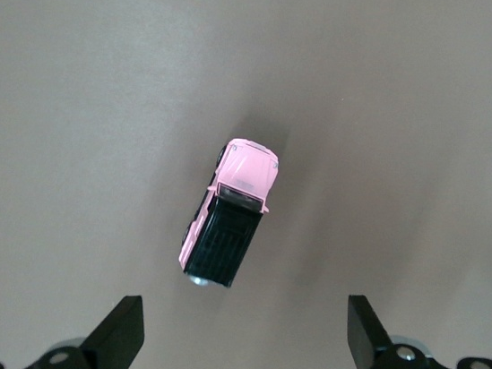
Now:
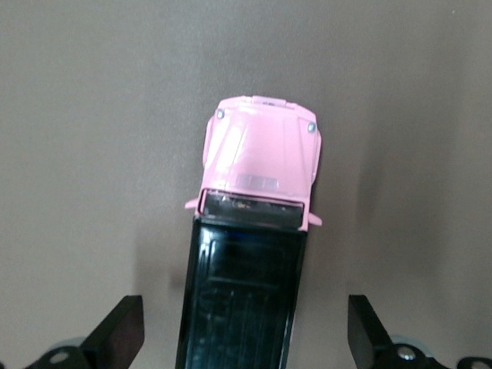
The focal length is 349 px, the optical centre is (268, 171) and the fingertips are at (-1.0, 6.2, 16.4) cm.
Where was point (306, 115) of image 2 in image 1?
[274, 158]
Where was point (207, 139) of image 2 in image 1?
[223, 154]
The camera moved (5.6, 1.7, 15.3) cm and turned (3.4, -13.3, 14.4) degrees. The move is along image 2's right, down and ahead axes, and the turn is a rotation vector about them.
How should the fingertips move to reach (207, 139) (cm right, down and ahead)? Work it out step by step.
In image 1: (223, 154)
Lens distortion: small
Without the rotation = (223, 154) rotated by (-3.4, 13.3, -14.4) degrees = (303, 176)
Shift in x = 303 - 207 = 96 px
Pixels from centre = 303 - 268 = 35 px
Depth = (focal length · move right - pixels from centre · move ahead) / shift = (349 · 5.6 - 35 · 15.3) / 96 = (1954.4 - 535.5) / 96 = 1418.9 / 96 = 14.8 cm
Right of the camera = (x - centre x) · depth / focal length = (207 - 268) · 14.8 / 349 = -2.6 cm
Down from the camera = (y - centre y) · depth / focal length = (139 - 171) · 14.8 / 349 = -1.4 cm
From the fingertips = (right, down, depth) - fingertips = (-2.6, -1.4, 14.8) - (-1.0, 6.2, 16.4) = (-1.6, -7.6, -1.6) cm
If I closed now, would that point be between the fingertips? no
